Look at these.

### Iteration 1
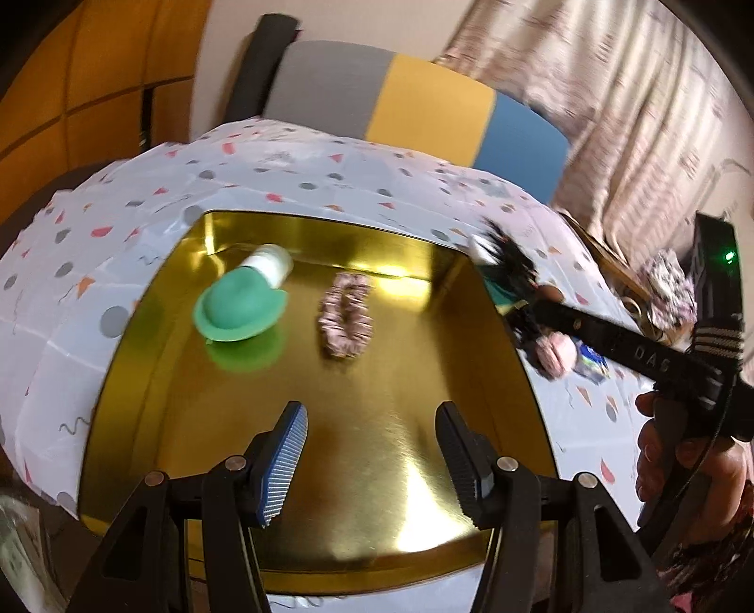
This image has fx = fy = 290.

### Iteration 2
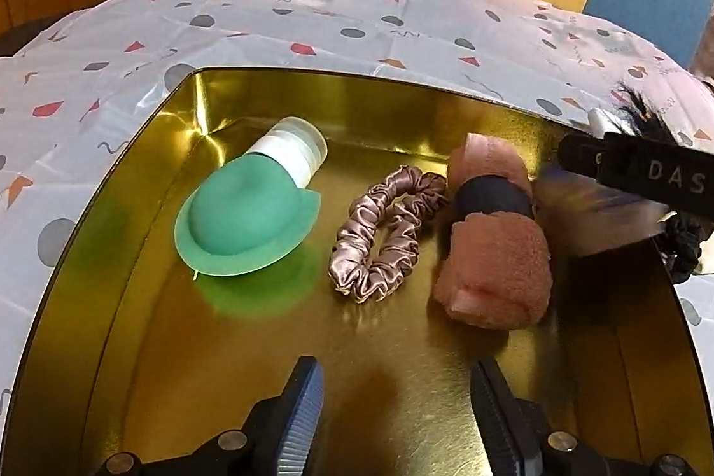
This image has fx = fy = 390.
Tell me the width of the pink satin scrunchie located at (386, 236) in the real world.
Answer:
1.5 in
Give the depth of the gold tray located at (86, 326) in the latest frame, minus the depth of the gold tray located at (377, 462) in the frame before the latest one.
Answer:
-2.0 in
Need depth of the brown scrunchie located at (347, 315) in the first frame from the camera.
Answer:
9.1 in
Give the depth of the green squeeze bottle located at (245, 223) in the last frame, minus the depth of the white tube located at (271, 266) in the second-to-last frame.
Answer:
-2.3 in
